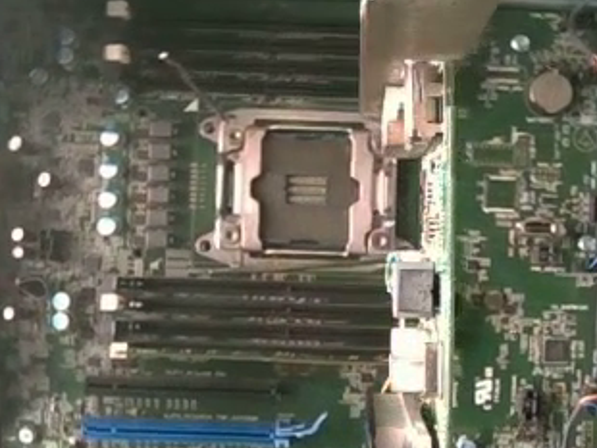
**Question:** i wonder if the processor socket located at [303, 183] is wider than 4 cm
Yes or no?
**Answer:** yes

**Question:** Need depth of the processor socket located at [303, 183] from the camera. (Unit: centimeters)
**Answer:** 35.8 cm

